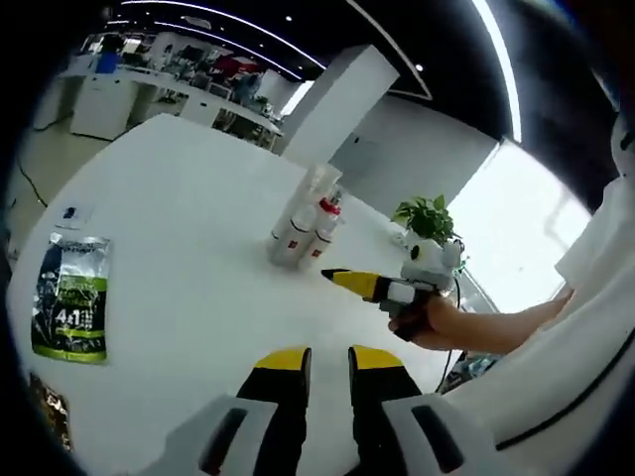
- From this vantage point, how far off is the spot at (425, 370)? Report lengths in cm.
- Around 22.7 cm.
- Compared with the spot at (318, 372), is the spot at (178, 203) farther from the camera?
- Yes.
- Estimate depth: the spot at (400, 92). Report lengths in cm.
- Around 191.9 cm.
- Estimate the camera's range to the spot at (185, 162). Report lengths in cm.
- Around 35.9 cm.
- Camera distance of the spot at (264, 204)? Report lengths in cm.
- Around 34.2 cm.
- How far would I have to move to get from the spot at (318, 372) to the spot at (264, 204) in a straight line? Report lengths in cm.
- Around 27.3 cm.
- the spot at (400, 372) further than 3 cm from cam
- Yes.
